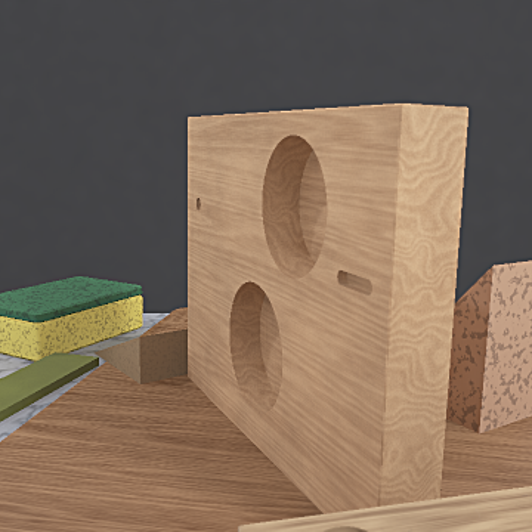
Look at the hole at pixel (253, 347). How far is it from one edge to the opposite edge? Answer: 54 mm
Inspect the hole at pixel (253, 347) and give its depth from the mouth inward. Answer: 15 mm
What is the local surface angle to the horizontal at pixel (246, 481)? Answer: 0°
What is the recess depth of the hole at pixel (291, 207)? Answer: 16 mm
